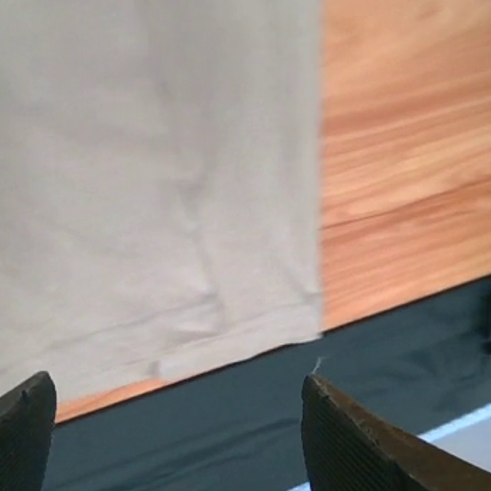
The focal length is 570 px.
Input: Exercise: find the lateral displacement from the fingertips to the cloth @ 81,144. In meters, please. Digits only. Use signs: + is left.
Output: +0.044
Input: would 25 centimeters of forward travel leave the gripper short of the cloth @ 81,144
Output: no
